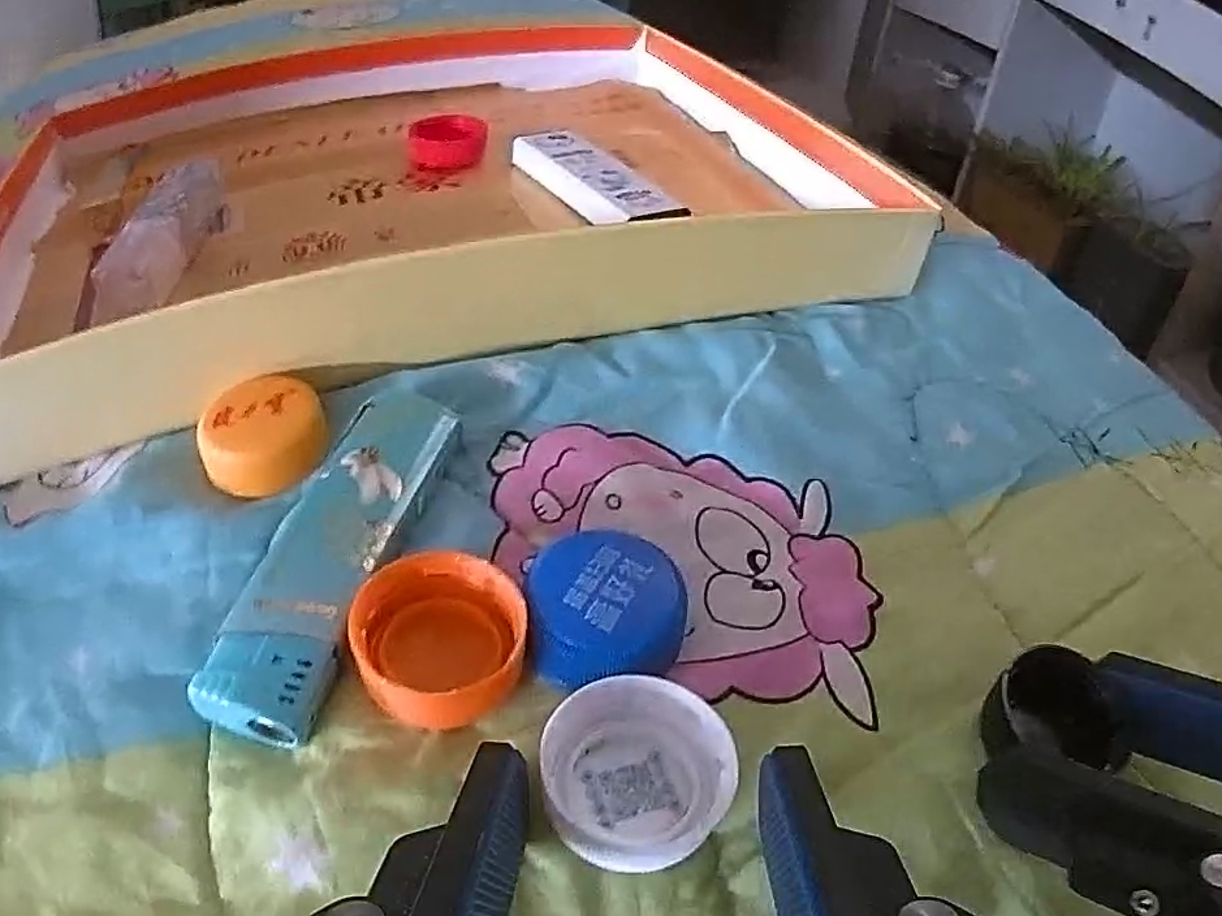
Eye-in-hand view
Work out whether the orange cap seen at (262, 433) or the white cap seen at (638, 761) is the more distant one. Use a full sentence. Between the orange cap seen at (262, 433) and the white cap seen at (638, 761), the more distant from the lens is the orange cap.
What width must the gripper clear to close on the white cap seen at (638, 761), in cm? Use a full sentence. A gripper closing on the white cap seen at (638, 761) needs an opening of about 3.0 cm.
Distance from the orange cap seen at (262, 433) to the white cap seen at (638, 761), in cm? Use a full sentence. The actual distance between the white cap seen at (638, 761) and the orange cap seen at (262, 433) is close to 10.6 cm.
